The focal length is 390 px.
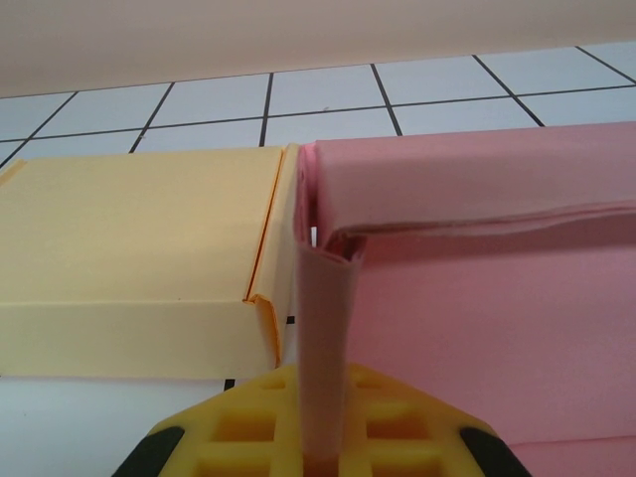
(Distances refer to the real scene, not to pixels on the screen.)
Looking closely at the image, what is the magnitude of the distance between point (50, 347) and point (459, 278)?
14.7 cm

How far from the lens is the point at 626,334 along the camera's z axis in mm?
123

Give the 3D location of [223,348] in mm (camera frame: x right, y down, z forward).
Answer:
(-33, 38, 139)

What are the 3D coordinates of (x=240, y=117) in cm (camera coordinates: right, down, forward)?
(-6.1, -10.1, 32.1)

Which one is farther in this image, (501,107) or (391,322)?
(501,107)

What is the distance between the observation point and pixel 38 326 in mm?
138

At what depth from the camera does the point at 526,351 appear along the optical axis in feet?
0.404

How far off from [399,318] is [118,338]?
0.099 meters

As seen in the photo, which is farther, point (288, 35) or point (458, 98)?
point (288, 35)

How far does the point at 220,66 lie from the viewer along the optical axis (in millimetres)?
421

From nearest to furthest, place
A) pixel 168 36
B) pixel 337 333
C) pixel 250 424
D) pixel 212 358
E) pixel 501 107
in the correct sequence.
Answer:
pixel 337 333
pixel 250 424
pixel 212 358
pixel 501 107
pixel 168 36

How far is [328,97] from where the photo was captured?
33.7 cm

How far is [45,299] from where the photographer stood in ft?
0.439

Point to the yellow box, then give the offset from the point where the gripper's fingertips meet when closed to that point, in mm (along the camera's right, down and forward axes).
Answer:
(129, 229), offset (-77, -39, 65)

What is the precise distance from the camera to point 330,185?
0.186 ft

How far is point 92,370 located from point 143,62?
0.371 metres

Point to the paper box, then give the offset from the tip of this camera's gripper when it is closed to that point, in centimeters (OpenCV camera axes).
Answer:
(477, 298), offset (4.6, -1.7, 2.2)

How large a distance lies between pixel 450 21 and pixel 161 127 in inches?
12.04

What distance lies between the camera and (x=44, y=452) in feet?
0.451
